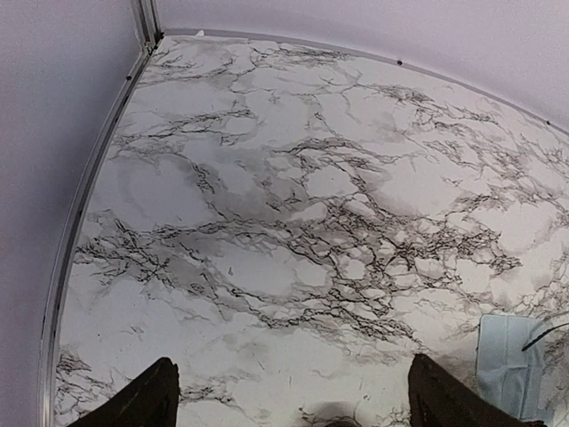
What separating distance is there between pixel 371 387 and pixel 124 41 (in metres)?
0.57

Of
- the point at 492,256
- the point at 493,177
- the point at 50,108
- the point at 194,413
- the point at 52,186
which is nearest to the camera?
the point at 194,413

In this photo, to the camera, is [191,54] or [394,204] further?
[191,54]

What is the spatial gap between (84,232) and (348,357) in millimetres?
299

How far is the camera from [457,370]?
0.27 m

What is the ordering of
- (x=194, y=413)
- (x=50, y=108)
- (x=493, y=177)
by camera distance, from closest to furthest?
(x=194, y=413)
(x=50, y=108)
(x=493, y=177)

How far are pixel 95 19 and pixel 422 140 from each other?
1.556 feet

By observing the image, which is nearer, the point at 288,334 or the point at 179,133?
the point at 288,334

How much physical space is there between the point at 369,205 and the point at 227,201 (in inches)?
6.04

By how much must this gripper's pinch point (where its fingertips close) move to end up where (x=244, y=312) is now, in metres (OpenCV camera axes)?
(-0.043, 0.033, 0.173)

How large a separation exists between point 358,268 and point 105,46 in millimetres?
442

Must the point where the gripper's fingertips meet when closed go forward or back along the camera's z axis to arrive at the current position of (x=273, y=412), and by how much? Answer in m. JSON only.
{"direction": "forward", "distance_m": 0.141}

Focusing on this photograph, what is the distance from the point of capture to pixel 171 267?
27.2 cm

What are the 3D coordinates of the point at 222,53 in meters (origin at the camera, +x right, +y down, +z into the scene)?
(-0.099, -0.243, 0.387)

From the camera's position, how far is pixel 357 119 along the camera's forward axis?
368 millimetres

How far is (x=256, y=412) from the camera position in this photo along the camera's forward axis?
0.23 meters

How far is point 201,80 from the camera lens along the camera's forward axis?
0.36 meters

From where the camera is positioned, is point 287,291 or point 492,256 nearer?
point 287,291

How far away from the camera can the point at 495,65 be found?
41.6cm

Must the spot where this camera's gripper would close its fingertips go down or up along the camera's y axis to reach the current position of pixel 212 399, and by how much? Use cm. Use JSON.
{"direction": "down", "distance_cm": 10.9}

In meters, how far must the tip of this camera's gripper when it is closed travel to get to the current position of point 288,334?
0.18

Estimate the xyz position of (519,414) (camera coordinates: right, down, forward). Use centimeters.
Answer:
(29.1, 24.8, 24.7)

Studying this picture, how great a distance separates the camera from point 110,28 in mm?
318

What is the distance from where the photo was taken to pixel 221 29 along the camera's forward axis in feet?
1.38

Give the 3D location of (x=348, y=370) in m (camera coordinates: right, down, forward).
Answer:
(0.056, 0.143, 0.257)

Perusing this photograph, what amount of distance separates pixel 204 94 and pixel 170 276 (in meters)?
0.23

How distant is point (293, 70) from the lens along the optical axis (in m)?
0.39
